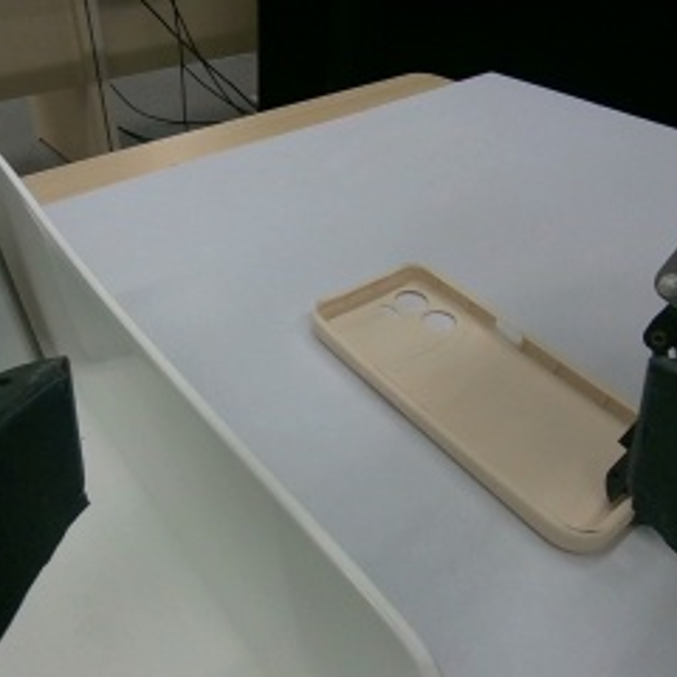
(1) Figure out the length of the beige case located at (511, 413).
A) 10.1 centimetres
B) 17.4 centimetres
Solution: B)
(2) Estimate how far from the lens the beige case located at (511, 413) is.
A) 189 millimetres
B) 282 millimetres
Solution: B)
